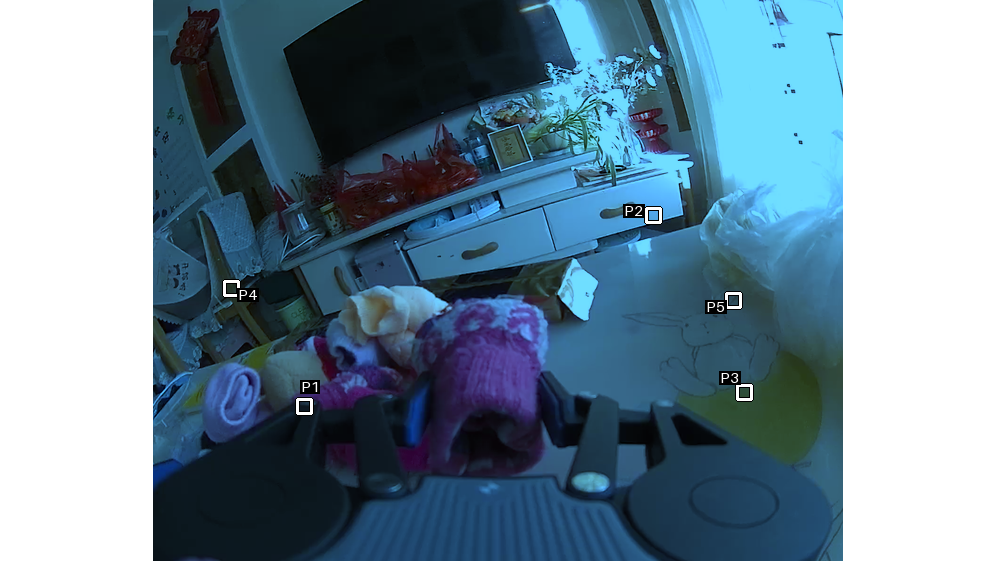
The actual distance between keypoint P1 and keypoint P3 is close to 249 mm.
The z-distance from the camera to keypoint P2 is 1277 mm.
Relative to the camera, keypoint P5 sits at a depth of 269 mm.
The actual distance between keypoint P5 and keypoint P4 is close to 1863 mm.
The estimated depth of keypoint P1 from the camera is 81 mm.
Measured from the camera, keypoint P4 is 1360 mm away.
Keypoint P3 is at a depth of 188 mm.
